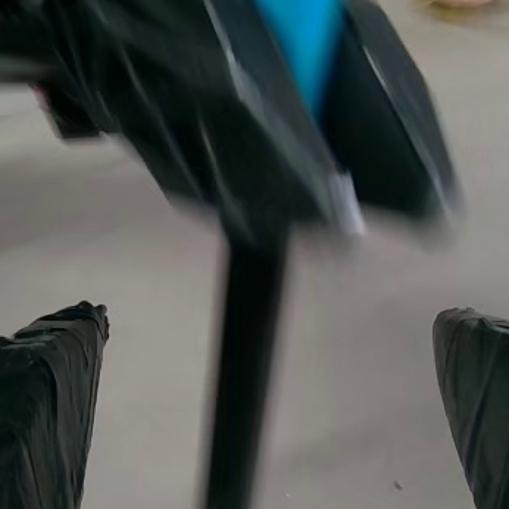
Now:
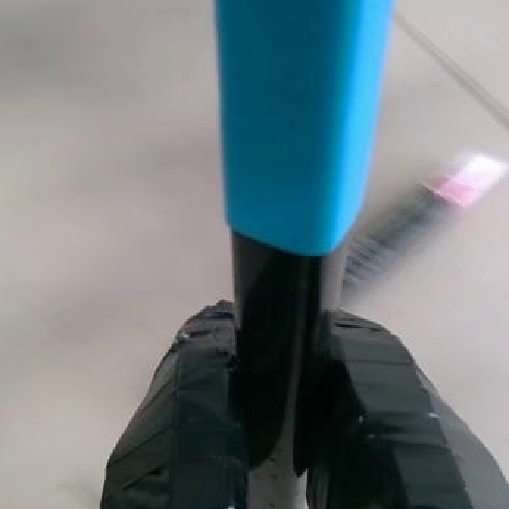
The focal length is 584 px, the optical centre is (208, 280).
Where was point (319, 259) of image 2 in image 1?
on the gripper
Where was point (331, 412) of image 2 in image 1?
on the gripper
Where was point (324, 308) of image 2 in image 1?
on the gripper
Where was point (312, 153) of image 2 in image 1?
moved
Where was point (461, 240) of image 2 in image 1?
out of view
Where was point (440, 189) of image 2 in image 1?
out of view
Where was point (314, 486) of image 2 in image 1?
on the gripper
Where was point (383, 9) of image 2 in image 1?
moved
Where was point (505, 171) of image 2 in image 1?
out of view
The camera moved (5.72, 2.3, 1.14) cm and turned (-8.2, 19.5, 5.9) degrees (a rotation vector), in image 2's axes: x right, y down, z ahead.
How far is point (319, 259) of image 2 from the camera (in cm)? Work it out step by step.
Match in image 1: it moves with the camera, so can't triangulate
Estimated depth: about 6.1 cm
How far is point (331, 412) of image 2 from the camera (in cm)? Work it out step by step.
Match in image 1: it moves with the camera, so can't triangulate
Estimated depth: about 7.2 cm
